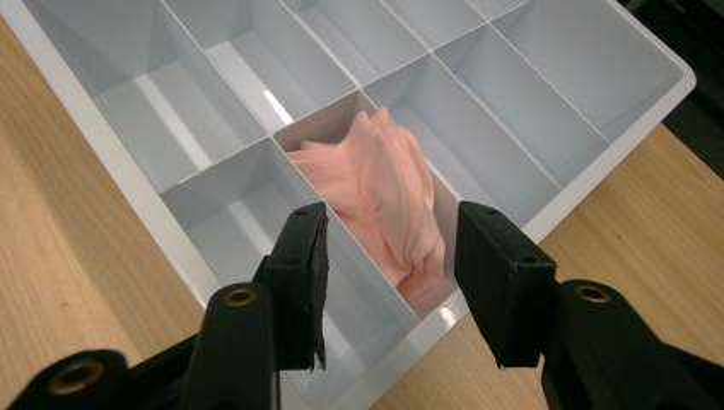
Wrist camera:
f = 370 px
At what distance from the camera does pixel x=431, y=183 appear? Roughly is fine.
Its depth is about 20 centimetres.
Depth ordering question: pixel x=303, y=229 in front of pixel x=282, y=31 relative to the camera? (yes/no)
yes
closer one? pixel x=567, y=222 / pixel x=166, y=238
It's pixel x=166, y=238.
What is the distance between the camera and pixel x=719, y=263? Roughly is fine.
28 centimetres, roughly.
Tell me if pixel x=661, y=226 is beyond 10 centimetres from the camera. (yes/no)
yes
need distance pixel x=303, y=229 to pixel x=661, y=226
Roughly is fine.
The distance is about 32 centimetres.
